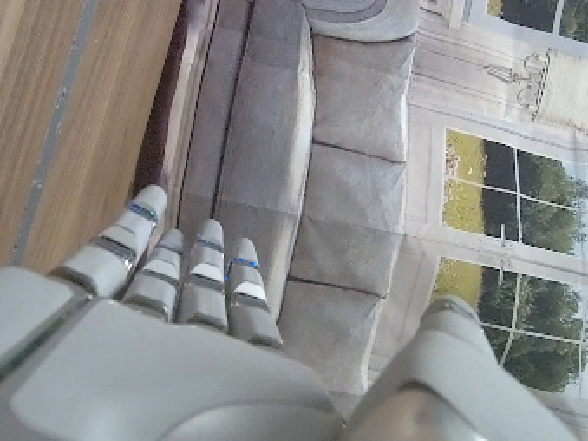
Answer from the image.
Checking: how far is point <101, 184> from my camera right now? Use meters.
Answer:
0.406
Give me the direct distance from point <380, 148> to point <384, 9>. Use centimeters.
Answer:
21.1
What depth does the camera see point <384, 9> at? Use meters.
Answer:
0.631
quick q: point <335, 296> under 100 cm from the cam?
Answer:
yes
